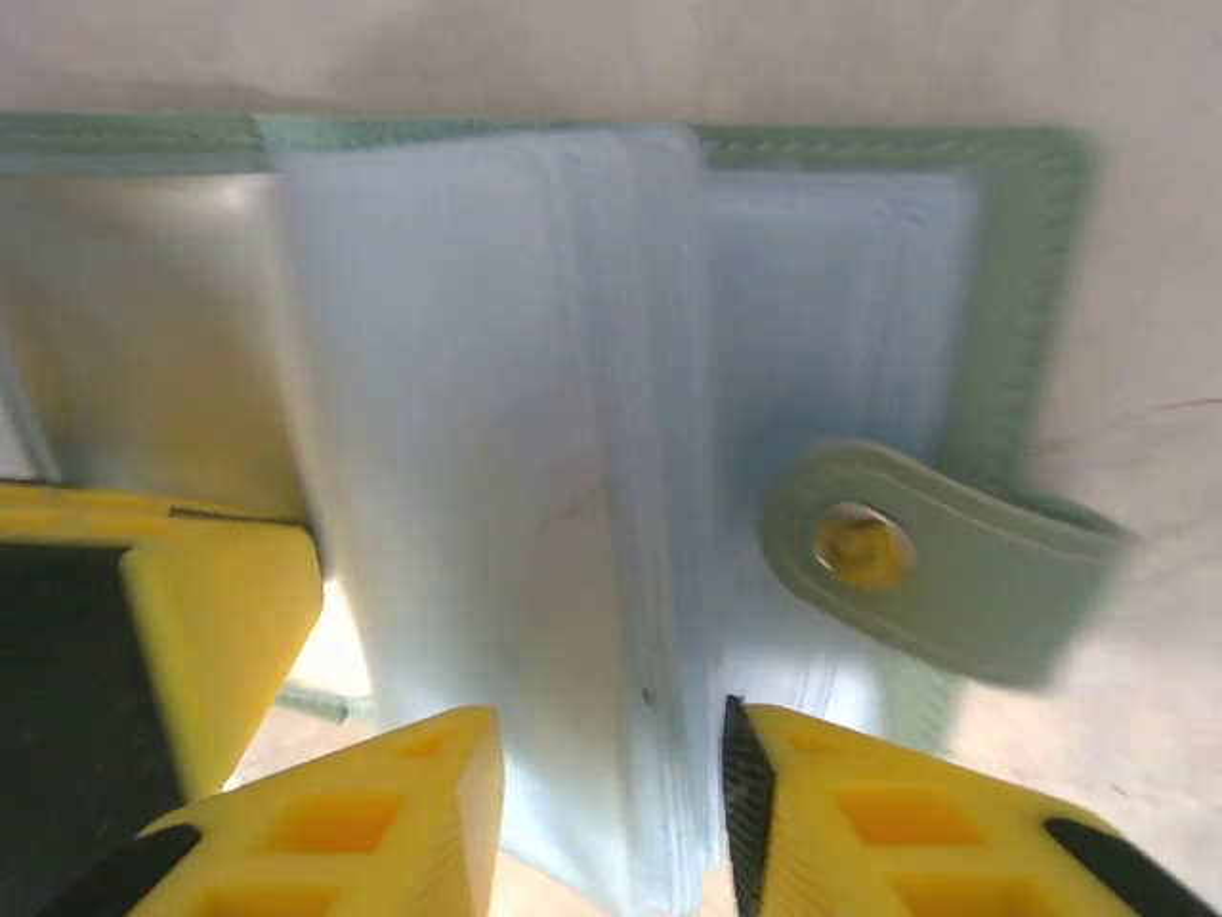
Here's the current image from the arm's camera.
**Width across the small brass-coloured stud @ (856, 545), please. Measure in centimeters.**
1.2 cm

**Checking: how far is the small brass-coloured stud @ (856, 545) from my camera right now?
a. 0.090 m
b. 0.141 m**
a

